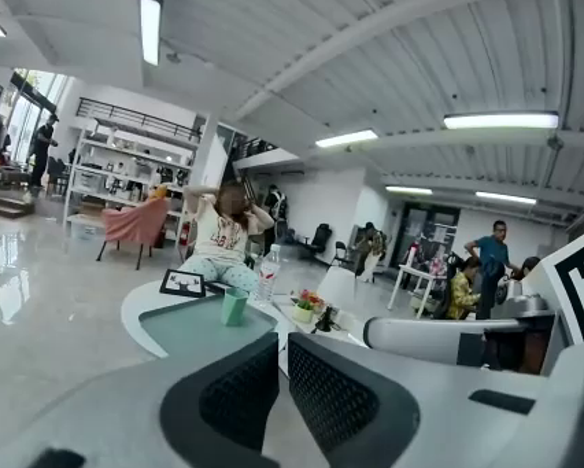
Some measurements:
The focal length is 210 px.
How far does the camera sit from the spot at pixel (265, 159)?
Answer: The spot at pixel (265, 159) sits about 18.8 feet away.
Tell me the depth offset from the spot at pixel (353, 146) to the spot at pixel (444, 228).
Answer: About 3.4 feet.
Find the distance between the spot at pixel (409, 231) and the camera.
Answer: Depth: 17.6 feet.
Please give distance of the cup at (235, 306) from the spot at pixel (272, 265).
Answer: My estimate is 0.7 feet.
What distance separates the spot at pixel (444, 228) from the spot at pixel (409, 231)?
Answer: That's roughly 3.1 feet.
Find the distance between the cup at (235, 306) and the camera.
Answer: Close to 1.7 feet.
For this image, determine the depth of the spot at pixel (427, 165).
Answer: It's 12.5 feet away.
